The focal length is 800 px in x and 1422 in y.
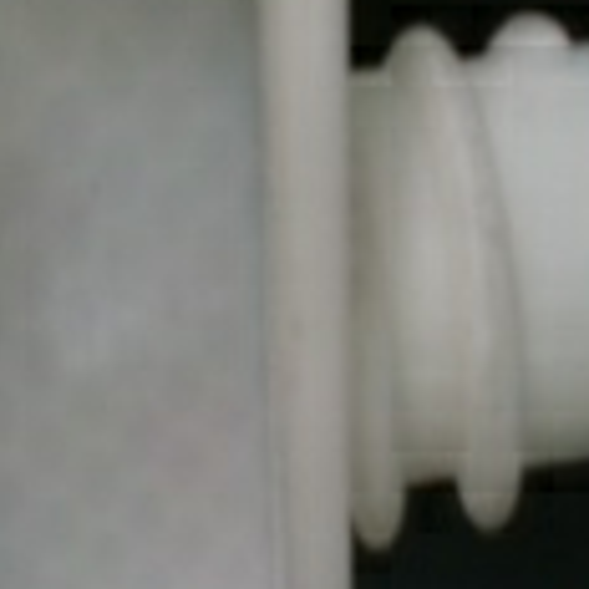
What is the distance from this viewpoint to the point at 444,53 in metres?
0.07

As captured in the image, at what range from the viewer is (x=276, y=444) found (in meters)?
0.10

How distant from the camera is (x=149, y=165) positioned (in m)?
0.09

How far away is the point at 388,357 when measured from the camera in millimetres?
63

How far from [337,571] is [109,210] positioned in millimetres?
46

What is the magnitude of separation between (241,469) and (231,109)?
2.8 centimetres

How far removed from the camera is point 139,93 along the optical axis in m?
0.09

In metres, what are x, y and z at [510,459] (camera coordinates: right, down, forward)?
(0.018, 0.008, 0.066)

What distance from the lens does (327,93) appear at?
5.0cm

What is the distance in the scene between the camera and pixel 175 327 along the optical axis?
10.0 cm

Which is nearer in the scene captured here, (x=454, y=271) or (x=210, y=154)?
(x=454, y=271)

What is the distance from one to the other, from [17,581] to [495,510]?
2.59 inches

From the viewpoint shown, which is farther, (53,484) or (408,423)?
(53,484)

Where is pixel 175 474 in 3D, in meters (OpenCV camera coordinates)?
(-0.015, 0.013, 0.105)

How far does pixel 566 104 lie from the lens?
67 millimetres

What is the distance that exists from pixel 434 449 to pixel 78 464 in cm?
5.3

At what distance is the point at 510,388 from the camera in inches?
2.52

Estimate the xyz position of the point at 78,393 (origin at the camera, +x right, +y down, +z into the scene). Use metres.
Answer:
(-0.027, 0.007, 0.100)

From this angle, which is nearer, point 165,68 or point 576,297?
point 576,297
